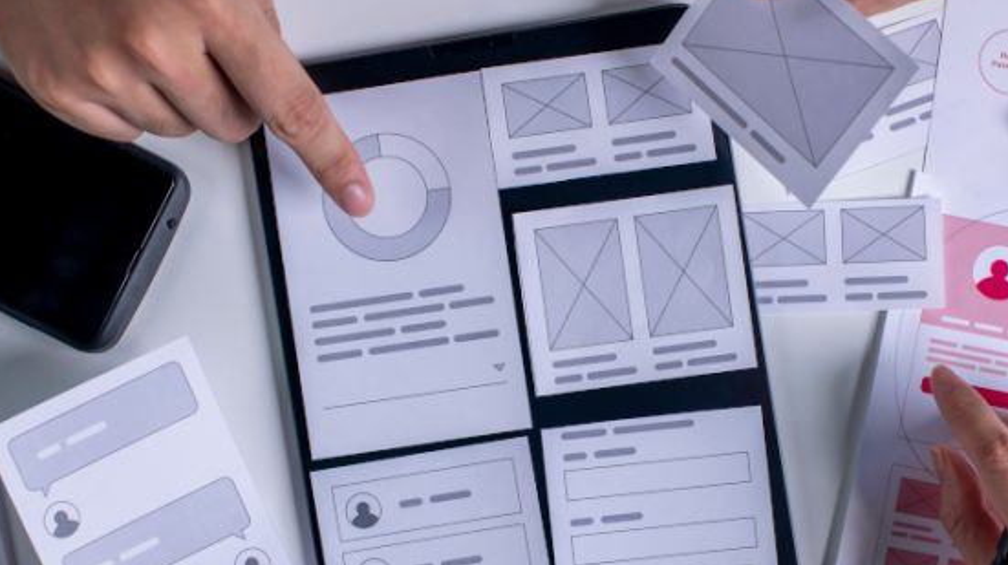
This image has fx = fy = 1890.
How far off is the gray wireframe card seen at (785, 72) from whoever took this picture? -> 67.5 cm
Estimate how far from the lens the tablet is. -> 70.0 cm
